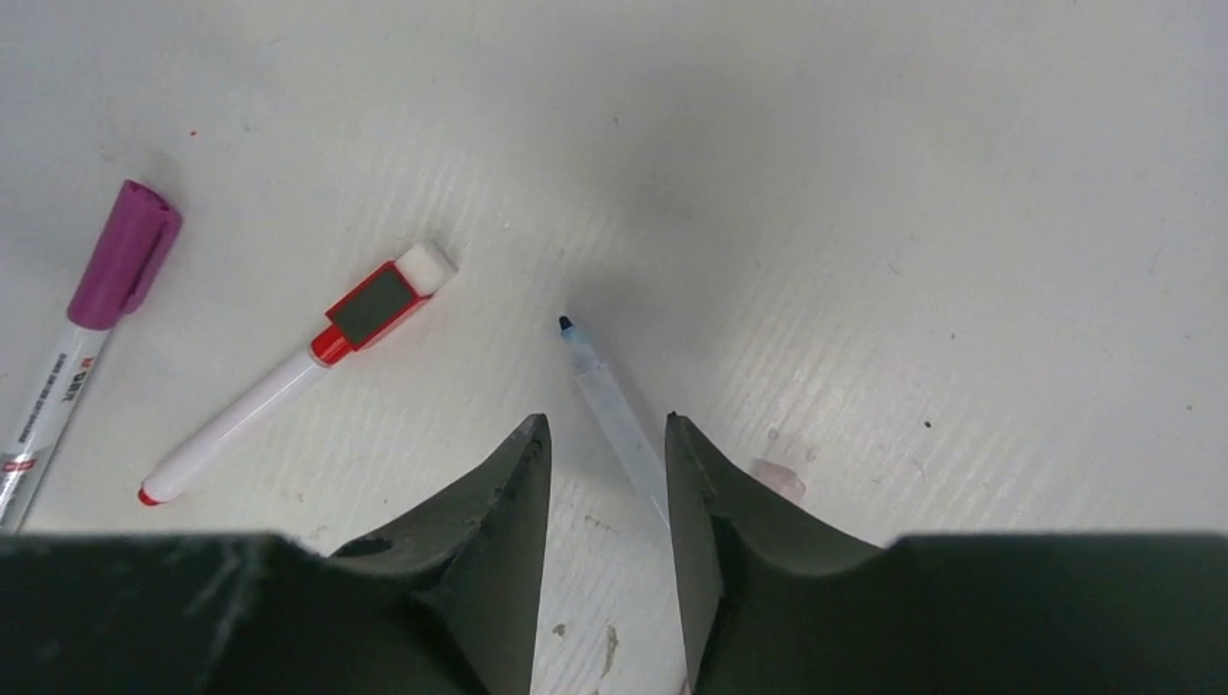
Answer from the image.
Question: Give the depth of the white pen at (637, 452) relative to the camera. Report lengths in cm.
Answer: 17.6 centimeters

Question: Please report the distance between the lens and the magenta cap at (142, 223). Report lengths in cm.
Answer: 16.6 centimeters

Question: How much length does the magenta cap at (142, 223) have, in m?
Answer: 0.042 meters

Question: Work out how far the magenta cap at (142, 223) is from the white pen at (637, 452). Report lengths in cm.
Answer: 14.7 centimeters

